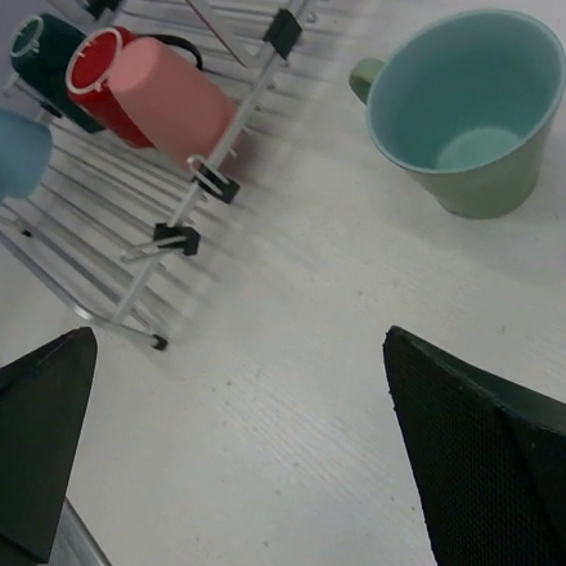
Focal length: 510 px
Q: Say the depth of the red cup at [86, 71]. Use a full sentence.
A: The red cup at [86, 71] sits 45.9 centimetres from the camera.
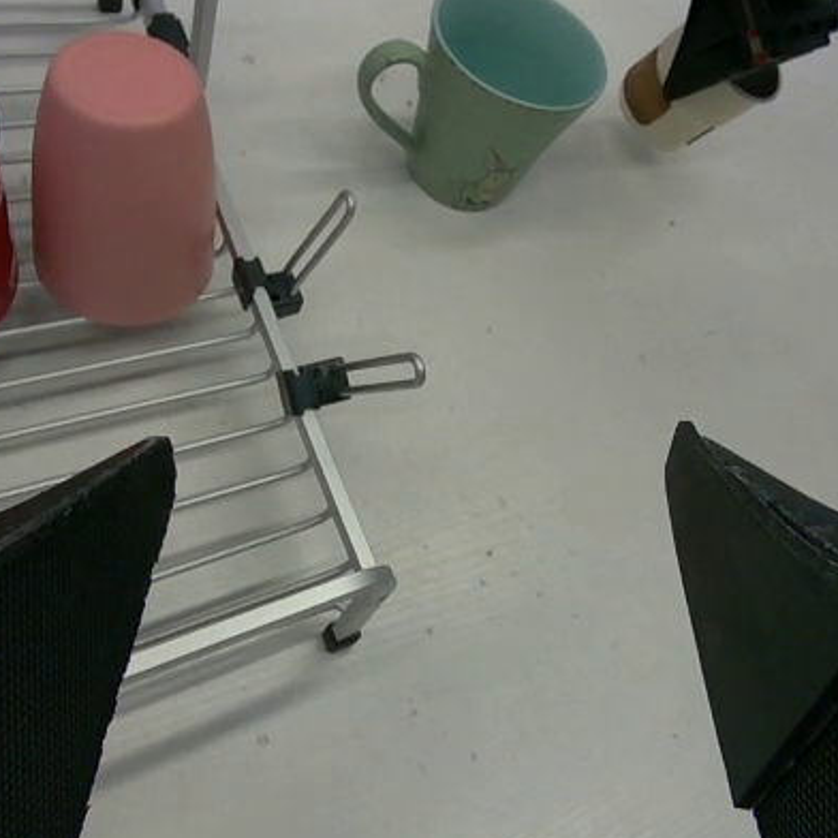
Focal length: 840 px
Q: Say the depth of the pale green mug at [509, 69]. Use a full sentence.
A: The pale green mug at [509, 69] sits 52.2 centimetres from the camera.
